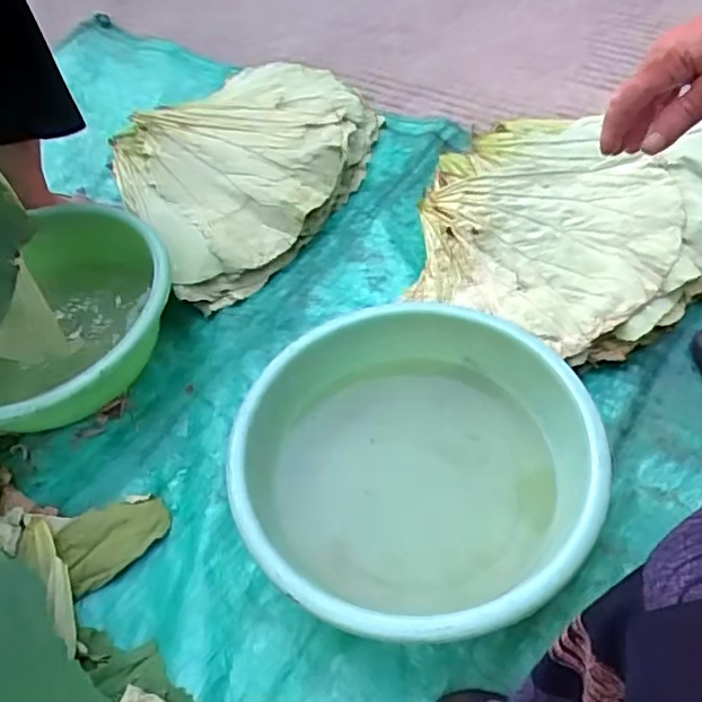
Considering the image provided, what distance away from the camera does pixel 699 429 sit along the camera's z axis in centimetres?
68.2

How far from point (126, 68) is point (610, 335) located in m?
1.10

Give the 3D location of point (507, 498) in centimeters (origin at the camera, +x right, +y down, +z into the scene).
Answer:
(16.2, 15.3, 65.6)

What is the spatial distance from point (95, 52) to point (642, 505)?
1.39 meters

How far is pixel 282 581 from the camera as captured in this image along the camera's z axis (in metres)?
0.52

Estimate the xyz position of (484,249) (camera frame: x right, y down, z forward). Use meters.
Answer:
(0.173, -0.130, 0.815)

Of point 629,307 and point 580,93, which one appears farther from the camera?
point 580,93

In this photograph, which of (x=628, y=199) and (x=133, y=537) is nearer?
(x=133, y=537)

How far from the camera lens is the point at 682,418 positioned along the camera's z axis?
693 millimetres

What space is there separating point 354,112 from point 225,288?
0.43 m

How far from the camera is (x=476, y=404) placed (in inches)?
28.44

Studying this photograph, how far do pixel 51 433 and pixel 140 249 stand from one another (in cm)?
28.1

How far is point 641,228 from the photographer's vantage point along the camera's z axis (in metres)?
0.79

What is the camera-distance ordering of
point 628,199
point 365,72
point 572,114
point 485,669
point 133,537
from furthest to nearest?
1. point 365,72
2. point 572,114
3. point 628,199
4. point 133,537
5. point 485,669

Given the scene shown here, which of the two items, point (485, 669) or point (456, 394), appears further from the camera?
point (456, 394)

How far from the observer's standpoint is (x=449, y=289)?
2.619 ft

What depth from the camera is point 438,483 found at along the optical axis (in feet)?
2.17

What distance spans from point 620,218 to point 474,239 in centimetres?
18.5

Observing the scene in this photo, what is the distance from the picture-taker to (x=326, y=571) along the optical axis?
0.58 metres

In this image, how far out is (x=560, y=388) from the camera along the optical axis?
0.61 m

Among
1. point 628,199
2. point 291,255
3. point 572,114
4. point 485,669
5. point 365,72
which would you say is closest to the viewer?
point 485,669

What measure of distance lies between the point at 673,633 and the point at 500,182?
75.2cm

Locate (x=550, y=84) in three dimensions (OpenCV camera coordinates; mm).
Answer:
(366, -491, 1161)
